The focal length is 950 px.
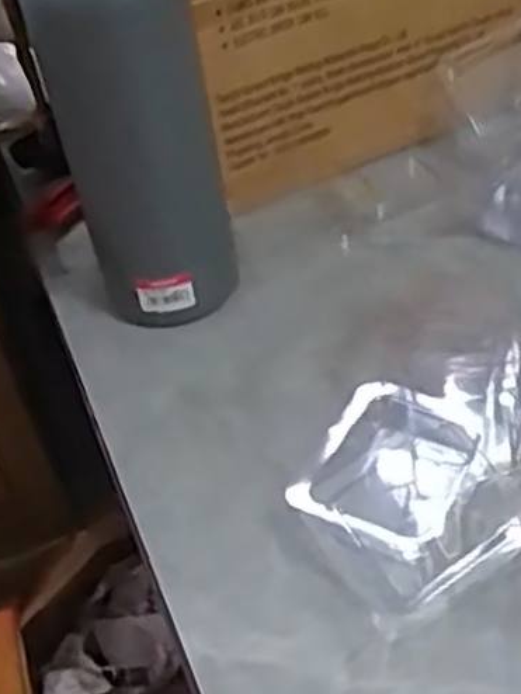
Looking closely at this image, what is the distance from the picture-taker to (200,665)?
41.9 cm

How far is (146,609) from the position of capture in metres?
0.823

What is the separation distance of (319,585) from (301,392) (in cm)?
12.5

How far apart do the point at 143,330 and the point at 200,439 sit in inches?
3.69

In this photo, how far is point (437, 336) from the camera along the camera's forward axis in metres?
0.527

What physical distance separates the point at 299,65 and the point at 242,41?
1.87 inches

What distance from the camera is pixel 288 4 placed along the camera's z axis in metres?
0.574

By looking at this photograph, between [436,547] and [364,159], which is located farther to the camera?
[364,159]

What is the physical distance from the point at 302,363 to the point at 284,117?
18.2 cm

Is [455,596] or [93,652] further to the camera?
[93,652]

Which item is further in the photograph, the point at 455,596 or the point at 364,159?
the point at 364,159

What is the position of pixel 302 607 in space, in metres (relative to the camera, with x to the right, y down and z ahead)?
(0.019, 0.115, 0.431)

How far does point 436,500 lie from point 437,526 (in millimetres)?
12

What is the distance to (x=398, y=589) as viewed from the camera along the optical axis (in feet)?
1.393

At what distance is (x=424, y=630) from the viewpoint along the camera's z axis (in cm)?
41.3

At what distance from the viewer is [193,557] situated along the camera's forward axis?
1.506ft

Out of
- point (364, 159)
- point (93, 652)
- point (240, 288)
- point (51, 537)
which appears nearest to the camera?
point (240, 288)

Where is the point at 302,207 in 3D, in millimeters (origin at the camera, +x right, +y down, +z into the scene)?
(30, -98, 662)

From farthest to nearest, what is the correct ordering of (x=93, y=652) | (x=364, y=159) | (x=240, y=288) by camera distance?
(x=93, y=652) → (x=364, y=159) → (x=240, y=288)

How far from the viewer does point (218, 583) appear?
44.6 centimetres

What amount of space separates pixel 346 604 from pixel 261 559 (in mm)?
47

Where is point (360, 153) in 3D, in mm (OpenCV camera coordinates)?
(72, -138, 674)

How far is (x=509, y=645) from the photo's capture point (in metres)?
0.401
